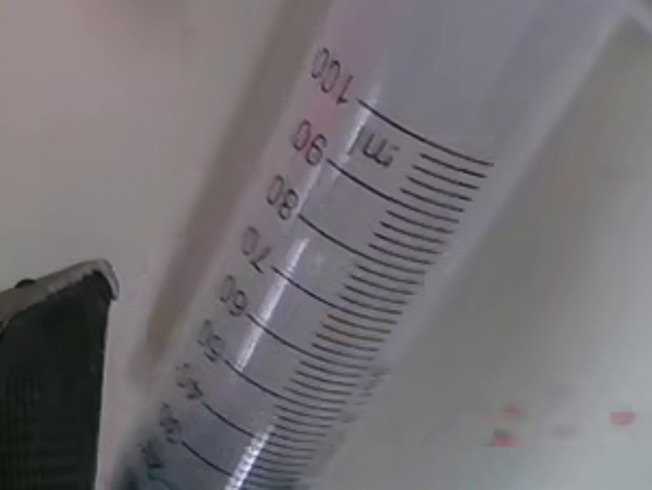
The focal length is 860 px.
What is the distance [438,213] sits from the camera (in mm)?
116

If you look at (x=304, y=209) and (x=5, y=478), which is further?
(x=304, y=209)

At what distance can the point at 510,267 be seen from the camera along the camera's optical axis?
0.451ft

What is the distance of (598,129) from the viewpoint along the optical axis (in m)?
0.122

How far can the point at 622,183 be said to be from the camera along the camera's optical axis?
0.126 metres

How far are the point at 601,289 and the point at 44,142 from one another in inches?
3.74

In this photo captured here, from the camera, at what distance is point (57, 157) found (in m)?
0.145

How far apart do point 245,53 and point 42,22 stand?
0.034 metres

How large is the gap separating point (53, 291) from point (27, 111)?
0.062 metres

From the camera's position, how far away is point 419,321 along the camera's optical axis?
147mm

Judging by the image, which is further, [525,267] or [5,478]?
[525,267]

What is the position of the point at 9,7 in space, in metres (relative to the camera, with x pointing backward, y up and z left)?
(-0.133, 0.038, 0.050)

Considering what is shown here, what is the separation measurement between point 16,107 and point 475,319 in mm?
85

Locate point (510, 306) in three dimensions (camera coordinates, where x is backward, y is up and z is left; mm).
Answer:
(-142, -10, -30)

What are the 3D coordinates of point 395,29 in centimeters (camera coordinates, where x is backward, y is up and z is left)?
(-10.7, 2.7, -0.9)

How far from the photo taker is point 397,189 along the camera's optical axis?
11.3cm

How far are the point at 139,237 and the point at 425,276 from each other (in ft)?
0.176

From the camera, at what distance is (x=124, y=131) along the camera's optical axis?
0.460 feet

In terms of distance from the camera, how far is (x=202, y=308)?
0.132m

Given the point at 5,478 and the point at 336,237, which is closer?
the point at 5,478
